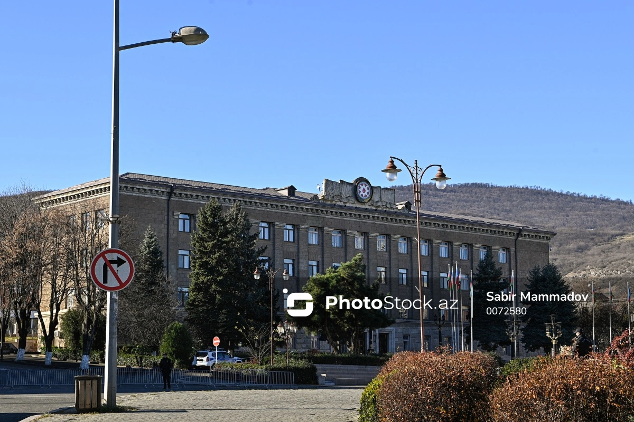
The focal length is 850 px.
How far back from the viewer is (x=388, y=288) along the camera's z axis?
3059 inches

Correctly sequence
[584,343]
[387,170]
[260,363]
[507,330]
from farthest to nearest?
[507,330] → [260,363] → [387,170] → [584,343]

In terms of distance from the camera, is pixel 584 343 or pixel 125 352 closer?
pixel 584 343

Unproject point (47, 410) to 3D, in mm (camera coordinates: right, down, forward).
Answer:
(-6977, 5170, 21984)

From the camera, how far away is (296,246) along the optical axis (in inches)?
2884

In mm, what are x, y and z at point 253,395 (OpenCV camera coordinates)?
(-1989, 5786, 26500)

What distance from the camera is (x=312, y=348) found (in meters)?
65.6

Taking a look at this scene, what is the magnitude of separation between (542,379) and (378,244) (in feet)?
222

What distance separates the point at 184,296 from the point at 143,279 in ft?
28.4

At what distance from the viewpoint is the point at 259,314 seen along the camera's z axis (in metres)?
57.7

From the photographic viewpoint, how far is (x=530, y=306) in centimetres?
7831

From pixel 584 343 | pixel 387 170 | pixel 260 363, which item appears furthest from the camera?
pixel 260 363

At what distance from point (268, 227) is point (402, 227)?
14542 mm

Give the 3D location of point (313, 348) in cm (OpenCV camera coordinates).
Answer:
(-28, 1106, 6819)

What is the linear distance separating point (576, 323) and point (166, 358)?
53.1 m

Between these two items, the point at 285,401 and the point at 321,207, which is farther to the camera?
the point at 321,207

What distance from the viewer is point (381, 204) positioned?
3088 inches

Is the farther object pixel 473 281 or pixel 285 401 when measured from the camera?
pixel 473 281

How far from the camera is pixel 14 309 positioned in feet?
177

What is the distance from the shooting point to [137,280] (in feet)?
186

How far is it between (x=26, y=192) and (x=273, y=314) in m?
20.7

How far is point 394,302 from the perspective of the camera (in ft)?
256

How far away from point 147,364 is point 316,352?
13.3 metres
